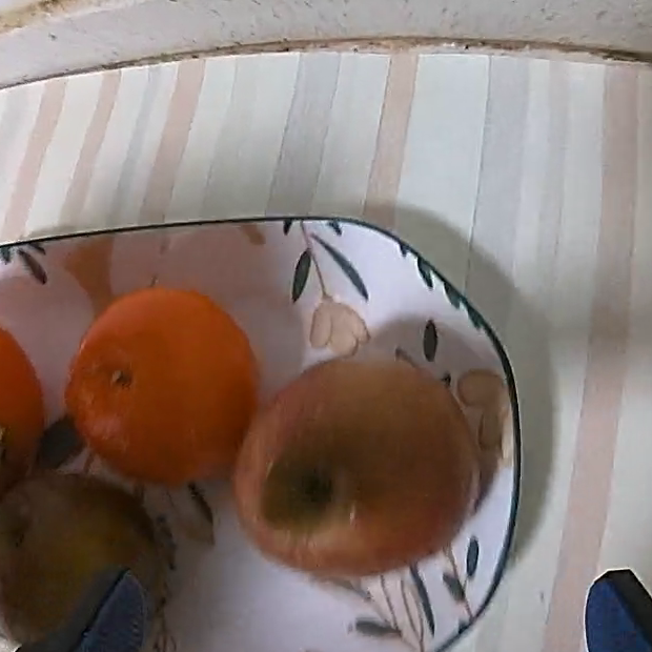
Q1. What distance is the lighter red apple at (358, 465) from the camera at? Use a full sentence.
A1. The lighter red apple at (358, 465) is at a depth of 14.7 centimeters.

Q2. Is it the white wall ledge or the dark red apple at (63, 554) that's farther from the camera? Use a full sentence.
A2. Of the two, the white wall ledge and the dark red apple at (63, 554), the farther is the white wall ledge.

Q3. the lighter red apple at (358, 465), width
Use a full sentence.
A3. The width of the lighter red apple at (358, 465) is 6.1 centimeters.

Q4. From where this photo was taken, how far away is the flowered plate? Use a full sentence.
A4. In this image, the depth of the flowered plate is roughly 18.5 centimeters.

